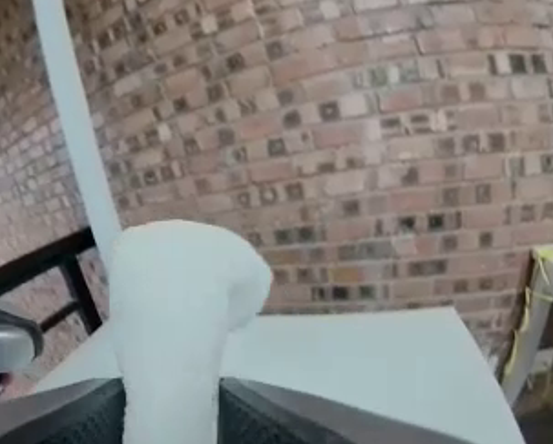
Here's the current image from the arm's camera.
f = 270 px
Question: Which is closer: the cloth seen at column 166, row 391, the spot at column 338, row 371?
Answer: The closer one is the cloth seen at column 166, row 391.

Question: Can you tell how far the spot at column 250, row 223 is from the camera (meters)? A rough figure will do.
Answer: I'd say 0.82 meters.

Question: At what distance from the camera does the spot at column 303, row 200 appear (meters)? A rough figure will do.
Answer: 0.78 meters, roughly.

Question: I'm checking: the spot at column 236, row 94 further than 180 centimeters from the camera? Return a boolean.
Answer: False

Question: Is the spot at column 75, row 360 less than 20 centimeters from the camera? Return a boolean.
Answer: False

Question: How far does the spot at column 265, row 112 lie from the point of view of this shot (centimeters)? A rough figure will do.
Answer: The spot at column 265, row 112 sits about 73 centimeters away.

